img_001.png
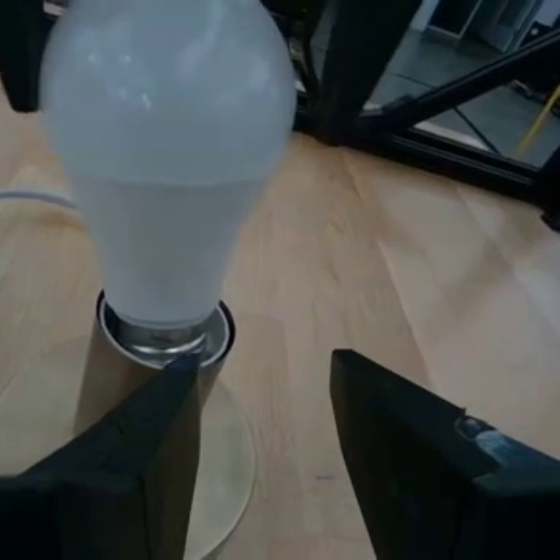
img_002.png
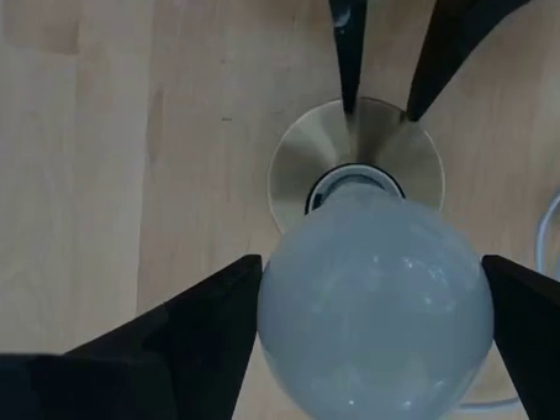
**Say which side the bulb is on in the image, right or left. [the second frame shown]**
Right.

